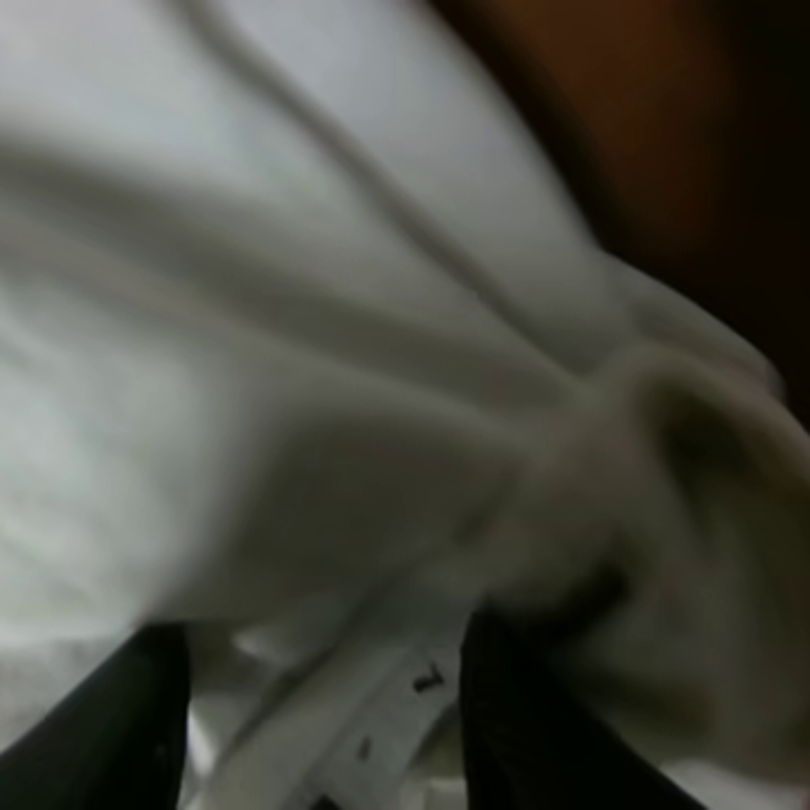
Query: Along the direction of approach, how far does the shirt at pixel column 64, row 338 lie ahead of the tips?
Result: ~26 mm
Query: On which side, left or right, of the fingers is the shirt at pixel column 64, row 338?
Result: left
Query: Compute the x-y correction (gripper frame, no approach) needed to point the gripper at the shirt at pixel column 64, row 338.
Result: left: 37 mm, up: 36 mm
